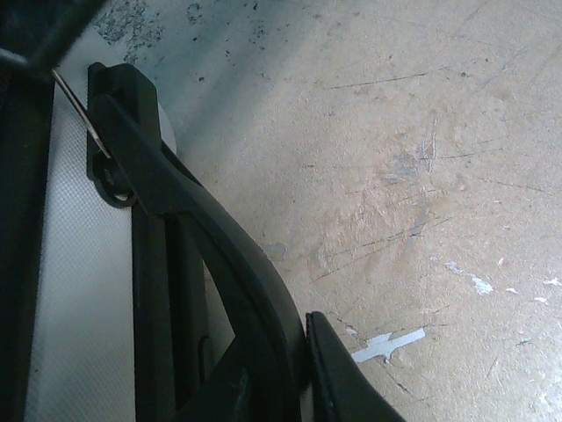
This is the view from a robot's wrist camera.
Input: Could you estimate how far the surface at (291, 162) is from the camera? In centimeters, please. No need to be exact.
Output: about 18 cm
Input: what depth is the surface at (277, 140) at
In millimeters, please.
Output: about 183 mm
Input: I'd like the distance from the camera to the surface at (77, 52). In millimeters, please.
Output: about 105 mm
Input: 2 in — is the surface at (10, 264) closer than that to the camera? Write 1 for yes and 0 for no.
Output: 0
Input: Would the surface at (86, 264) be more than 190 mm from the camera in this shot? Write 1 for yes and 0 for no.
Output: 0
